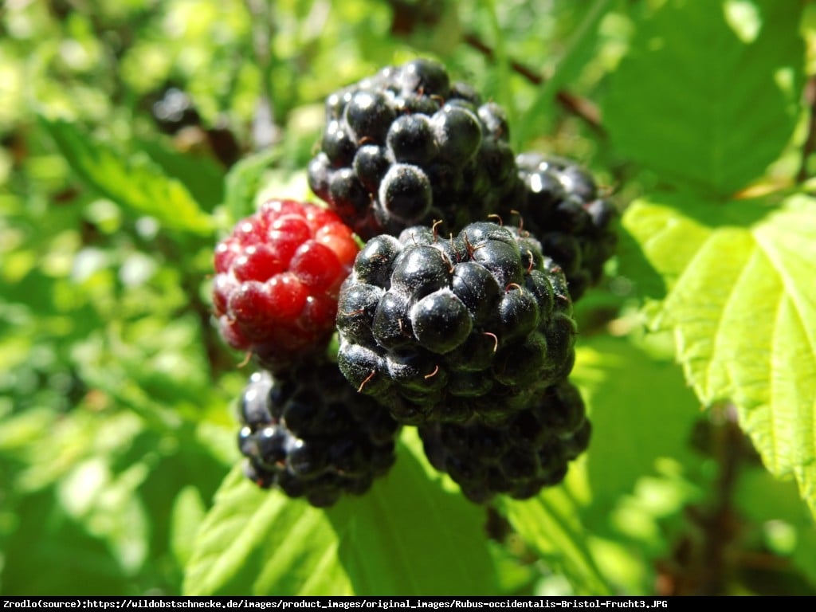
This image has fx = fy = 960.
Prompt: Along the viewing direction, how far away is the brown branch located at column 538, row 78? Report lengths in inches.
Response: 4.3

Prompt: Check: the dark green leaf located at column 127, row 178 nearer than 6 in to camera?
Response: Yes

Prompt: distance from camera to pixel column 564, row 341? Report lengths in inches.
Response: 2.4

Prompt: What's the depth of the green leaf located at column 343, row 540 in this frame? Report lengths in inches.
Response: 3.1

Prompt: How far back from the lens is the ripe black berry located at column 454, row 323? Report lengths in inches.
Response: 2.3

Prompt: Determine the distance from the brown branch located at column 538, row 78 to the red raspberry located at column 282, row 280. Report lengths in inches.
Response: 2.1

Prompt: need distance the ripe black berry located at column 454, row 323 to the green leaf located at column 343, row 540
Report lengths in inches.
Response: 1.1

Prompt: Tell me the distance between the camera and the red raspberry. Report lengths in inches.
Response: 2.7

